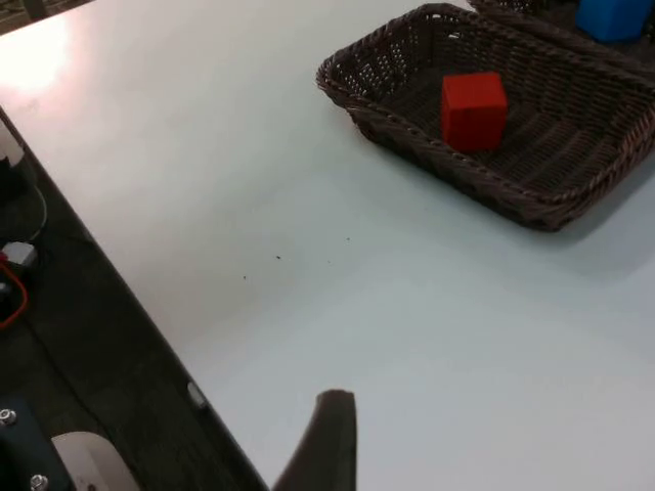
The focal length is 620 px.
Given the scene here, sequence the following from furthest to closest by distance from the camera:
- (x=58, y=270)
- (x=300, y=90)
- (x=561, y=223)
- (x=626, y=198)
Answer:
(x=58, y=270)
(x=300, y=90)
(x=626, y=198)
(x=561, y=223)

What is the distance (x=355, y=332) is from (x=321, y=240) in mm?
102

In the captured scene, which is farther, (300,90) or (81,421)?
(81,421)

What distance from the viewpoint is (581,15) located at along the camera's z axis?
0.69m

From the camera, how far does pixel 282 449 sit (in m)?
0.42

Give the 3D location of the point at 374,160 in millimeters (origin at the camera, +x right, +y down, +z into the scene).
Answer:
(46, -101, 607)

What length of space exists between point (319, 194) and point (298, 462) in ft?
1.65

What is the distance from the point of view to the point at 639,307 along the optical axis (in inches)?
18.44

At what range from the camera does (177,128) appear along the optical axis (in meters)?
0.67

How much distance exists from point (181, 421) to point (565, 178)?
43.46 inches

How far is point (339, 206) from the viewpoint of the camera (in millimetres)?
568

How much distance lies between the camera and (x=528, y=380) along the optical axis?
43.6 centimetres

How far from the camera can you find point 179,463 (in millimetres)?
1345

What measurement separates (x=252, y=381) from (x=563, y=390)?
0.22 metres

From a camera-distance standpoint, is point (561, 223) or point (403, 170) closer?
point (561, 223)

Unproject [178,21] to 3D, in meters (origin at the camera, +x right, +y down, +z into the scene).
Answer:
(-0.193, -0.316, 0.823)

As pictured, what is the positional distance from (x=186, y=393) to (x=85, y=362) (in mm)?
286

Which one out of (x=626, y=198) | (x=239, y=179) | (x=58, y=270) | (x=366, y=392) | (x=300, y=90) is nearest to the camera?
(x=366, y=392)

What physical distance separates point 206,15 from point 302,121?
28.0 centimetres

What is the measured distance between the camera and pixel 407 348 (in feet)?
1.51

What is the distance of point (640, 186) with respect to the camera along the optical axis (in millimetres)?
552

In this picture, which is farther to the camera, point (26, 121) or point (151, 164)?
point (26, 121)

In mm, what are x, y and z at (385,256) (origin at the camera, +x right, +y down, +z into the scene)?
(49, -6, 523)
